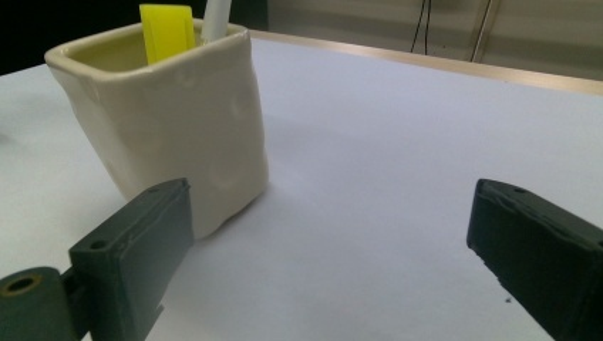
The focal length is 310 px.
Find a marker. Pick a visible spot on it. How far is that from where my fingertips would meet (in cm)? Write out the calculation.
Where the fingertips would meet: pixel (325, 188), depth ≈ 11.2 cm
Marker: pixel (212, 24), depth ≈ 15.8 cm
Ahead = object depth - fingertip depth = 15.8 - 11.2 = 4.6 cm
Right of the fingertips ≈ -5.4 cm
Down from the fingertips ≈ -8.1 cm
Total distance = sqrt(ahead^2 + right^2 + down^2) = sqrt(4.6^2 + (-5.4)^2 + (-8.1)^2) = 10.8 cm
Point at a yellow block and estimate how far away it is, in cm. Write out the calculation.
Location: (168, 30)
Opposite edges: (145, 34), (192, 27)
Size in pixels = sqrt((192 - 145)^2 + (34 - 27)^2) = 48 px
Actual size ≈ 2.3 cm
Depth = focal length * actual size / size in pixels = 310 * 2.3 / 48 = 14.9 cm
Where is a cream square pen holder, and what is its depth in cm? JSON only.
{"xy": [168, 114], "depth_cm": 13.3}
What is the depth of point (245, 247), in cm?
18.5
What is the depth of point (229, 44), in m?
0.146
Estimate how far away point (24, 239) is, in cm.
19.9
